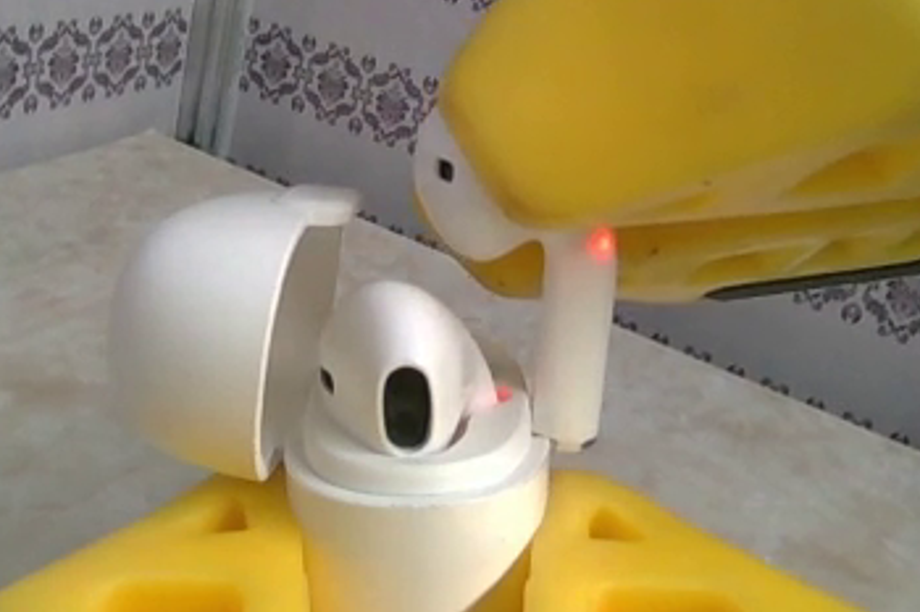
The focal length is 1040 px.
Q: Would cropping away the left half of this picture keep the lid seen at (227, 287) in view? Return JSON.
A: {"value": "no"}
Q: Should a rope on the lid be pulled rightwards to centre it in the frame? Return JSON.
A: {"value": "yes"}
